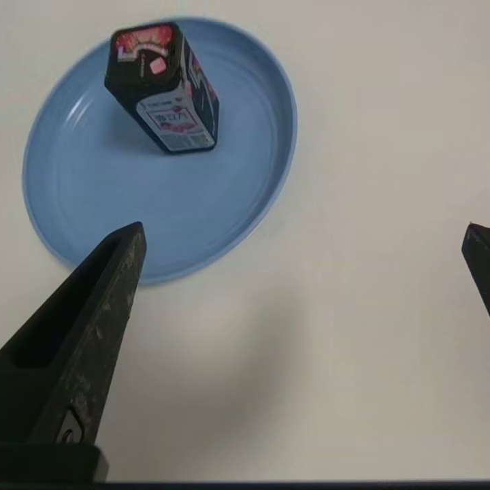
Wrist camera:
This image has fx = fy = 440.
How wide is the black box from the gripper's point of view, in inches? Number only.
2.0
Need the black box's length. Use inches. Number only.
3.3
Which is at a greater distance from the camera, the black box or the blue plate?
blue plate
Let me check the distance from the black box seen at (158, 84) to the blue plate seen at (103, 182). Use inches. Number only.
4.4
